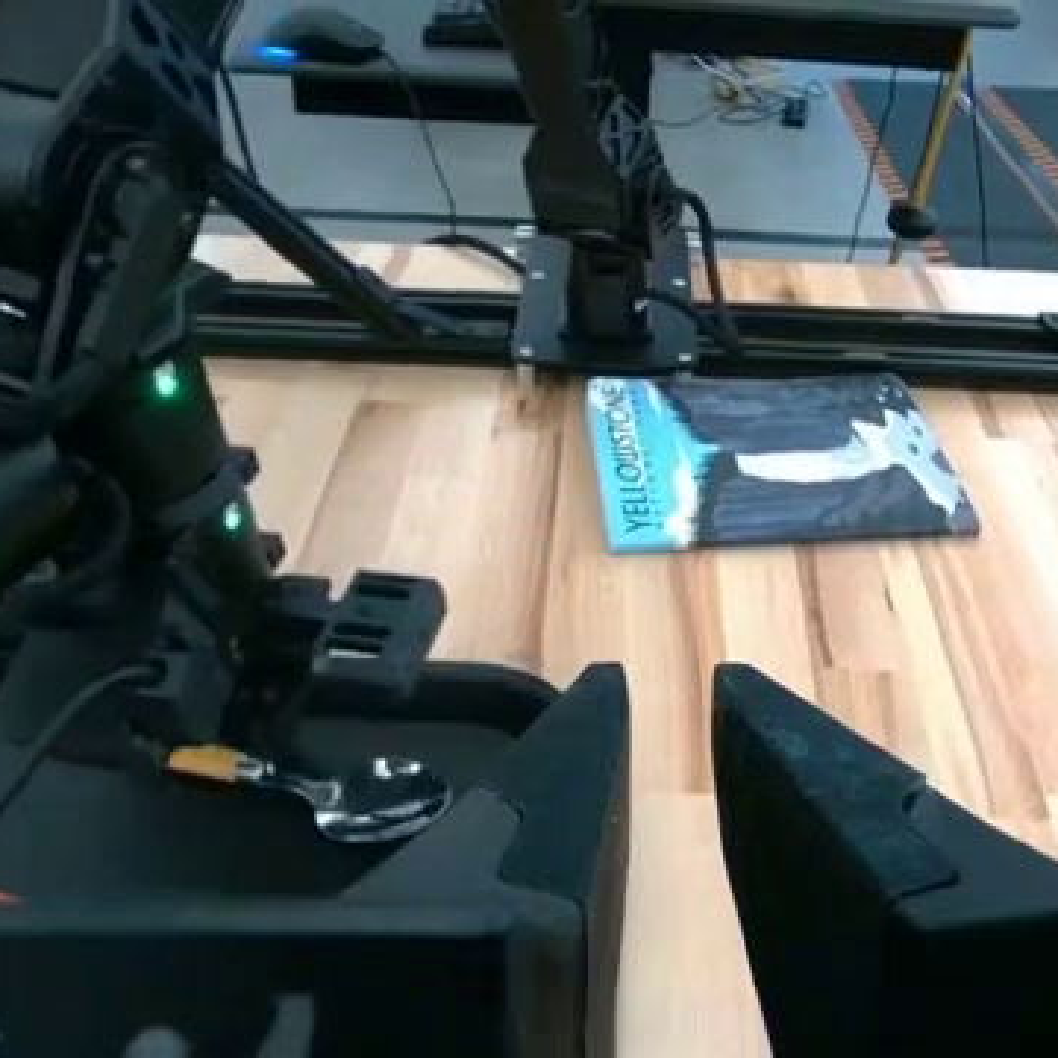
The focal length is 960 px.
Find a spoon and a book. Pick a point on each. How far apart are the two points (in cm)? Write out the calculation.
Spoon: at (377, 803), depth ≈ 41.0 cm
Book: at (745, 459), depth ≈ 59.5 cm
Gap in the image plane ≈ 24.9 cm
Depth gap = 59.5 − 41.0 = 18.5 cm
Total distance = √(gap in the image plane² + depth gap²) = √(24.9² + 18.5²) = 31.0 cm
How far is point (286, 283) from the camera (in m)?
0.723
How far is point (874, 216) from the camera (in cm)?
304.1
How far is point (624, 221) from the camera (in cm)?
59.3
